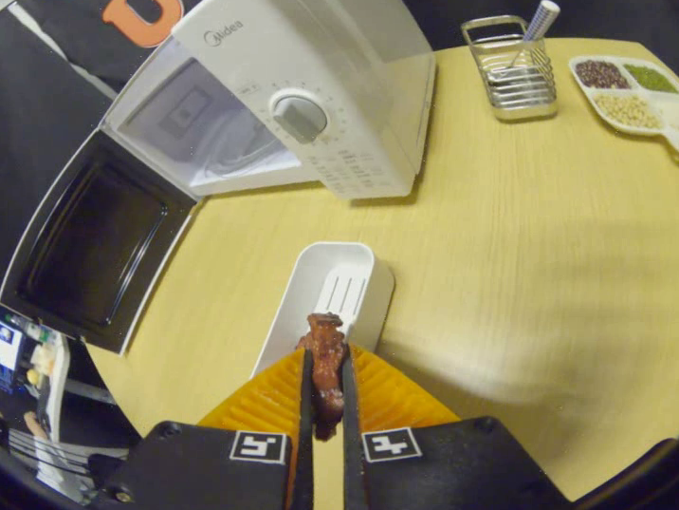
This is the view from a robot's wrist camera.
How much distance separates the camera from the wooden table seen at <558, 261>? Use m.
about 0.184 m
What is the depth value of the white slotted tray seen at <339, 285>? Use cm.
about 25.6 cm
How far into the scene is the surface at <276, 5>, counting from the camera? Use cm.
about 11.3 cm
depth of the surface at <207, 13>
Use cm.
about 11.4 cm
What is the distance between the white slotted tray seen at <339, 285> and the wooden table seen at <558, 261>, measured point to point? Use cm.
about 17.9 cm
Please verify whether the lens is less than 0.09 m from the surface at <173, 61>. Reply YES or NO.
NO
